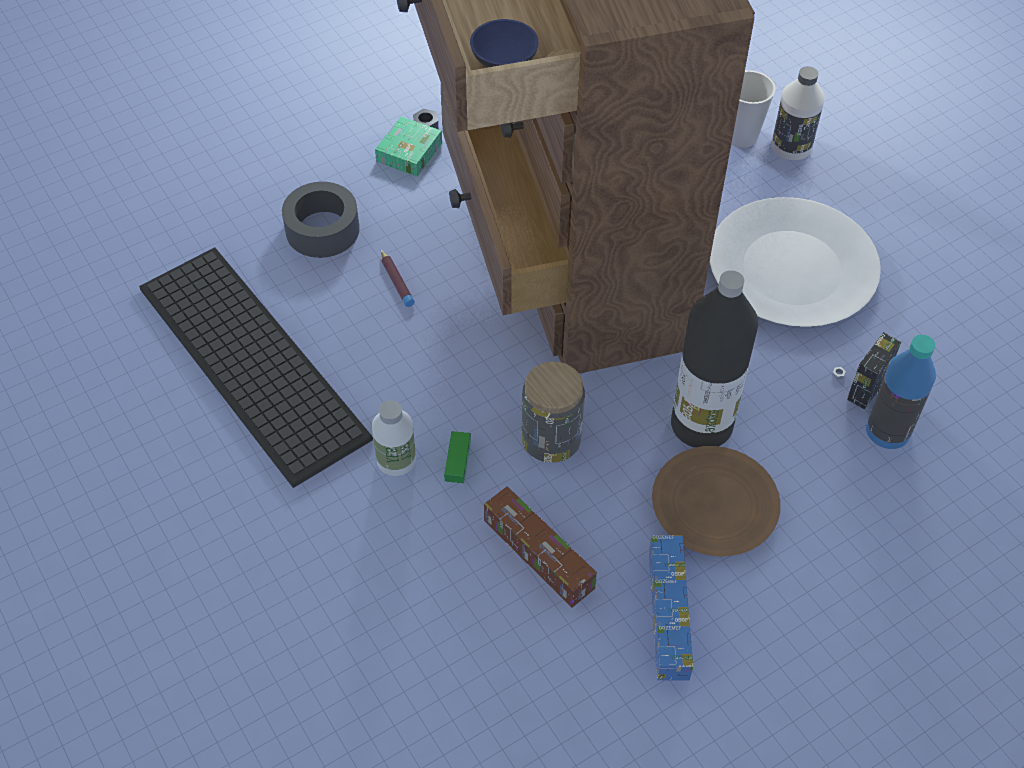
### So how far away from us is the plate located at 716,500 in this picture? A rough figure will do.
1.8 m

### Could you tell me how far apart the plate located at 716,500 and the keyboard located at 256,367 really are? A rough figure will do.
0.7 m

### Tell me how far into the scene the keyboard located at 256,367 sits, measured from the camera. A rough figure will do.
2.0 m

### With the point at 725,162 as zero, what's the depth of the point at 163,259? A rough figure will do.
0.4 m

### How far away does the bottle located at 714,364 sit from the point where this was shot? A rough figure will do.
1.7 m

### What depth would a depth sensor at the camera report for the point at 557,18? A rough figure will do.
1.7 m

